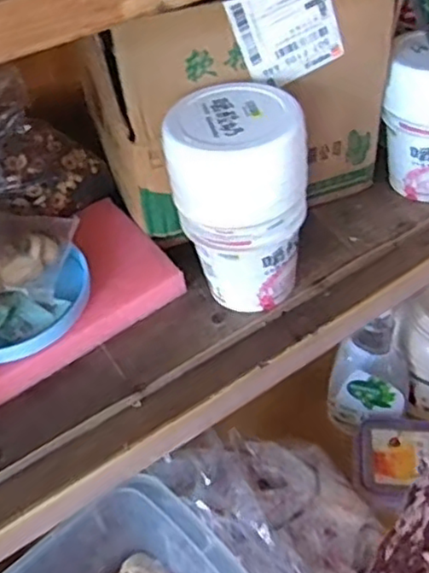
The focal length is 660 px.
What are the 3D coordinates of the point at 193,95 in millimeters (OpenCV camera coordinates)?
(-15, -137, 457)

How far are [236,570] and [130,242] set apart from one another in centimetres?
26.8

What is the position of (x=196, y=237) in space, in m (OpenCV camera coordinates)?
(-0.013, -0.036, 0.478)

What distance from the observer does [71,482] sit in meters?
0.453

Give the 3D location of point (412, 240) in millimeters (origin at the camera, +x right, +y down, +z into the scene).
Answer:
(176, -42, 580)

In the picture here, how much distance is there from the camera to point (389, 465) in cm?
70.0

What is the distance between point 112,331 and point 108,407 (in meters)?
0.063

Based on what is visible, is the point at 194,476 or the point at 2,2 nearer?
the point at 2,2

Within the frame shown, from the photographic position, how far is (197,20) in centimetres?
43.5

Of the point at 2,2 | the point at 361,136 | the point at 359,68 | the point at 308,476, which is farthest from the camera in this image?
the point at 308,476

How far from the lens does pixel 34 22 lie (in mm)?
271

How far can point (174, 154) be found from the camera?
433 millimetres

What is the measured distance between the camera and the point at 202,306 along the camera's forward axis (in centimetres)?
53.6

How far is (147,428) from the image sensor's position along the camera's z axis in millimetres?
472

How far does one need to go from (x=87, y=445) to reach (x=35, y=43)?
0.284 m

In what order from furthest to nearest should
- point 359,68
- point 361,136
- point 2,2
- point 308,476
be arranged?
point 308,476 → point 361,136 → point 359,68 → point 2,2

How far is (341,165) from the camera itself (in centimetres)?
57.4

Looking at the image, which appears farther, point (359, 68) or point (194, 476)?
point (194, 476)

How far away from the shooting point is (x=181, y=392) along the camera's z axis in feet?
1.598

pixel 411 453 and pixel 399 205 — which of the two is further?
pixel 411 453

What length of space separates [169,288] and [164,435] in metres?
0.117

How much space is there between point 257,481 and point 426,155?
348 mm

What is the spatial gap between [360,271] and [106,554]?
370 mm
